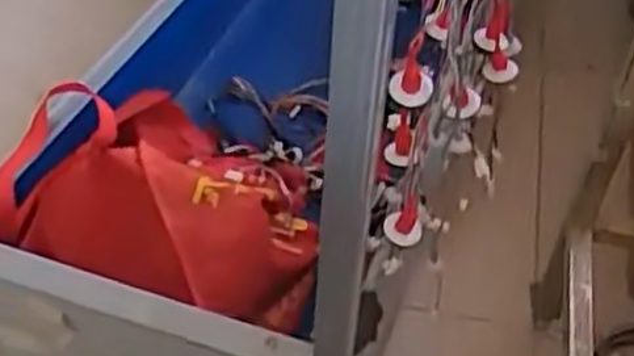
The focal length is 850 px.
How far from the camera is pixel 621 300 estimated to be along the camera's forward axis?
1235 millimetres

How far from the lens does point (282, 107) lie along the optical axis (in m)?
1.403

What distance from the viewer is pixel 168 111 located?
127.3 cm

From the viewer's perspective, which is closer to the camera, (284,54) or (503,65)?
(503,65)

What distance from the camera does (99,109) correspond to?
1.031 metres

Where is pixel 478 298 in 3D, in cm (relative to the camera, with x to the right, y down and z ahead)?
(25.0, 18.6, 131.4)

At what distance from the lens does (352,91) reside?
1.795ft

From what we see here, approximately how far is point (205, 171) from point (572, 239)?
492 millimetres

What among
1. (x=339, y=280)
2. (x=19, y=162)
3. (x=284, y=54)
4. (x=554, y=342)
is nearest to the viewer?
(x=339, y=280)

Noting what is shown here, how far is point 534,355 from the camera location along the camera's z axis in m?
1.232

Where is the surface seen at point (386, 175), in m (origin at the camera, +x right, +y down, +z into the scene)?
(0.068, -0.003, 0.823)

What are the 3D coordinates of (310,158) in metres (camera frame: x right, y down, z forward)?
(-0.008, -0.031, 1.297)

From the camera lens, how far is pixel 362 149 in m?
0.575

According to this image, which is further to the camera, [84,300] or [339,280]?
[84,300]

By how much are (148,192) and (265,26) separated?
709 mm

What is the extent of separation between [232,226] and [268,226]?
0.141ft

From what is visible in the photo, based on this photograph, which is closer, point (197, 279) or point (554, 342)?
point (197, 279)

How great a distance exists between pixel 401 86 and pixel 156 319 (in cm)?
33.8

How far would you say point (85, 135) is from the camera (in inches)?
40.61

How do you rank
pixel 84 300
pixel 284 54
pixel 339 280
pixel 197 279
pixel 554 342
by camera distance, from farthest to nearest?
pixel 284 54
pixel 554 342
pixel 197 279
pixel 84 300
pixel 339 280

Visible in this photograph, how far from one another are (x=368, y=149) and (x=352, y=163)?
0.022 m

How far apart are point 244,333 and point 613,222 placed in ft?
1.716

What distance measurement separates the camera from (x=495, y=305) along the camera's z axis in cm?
129.1
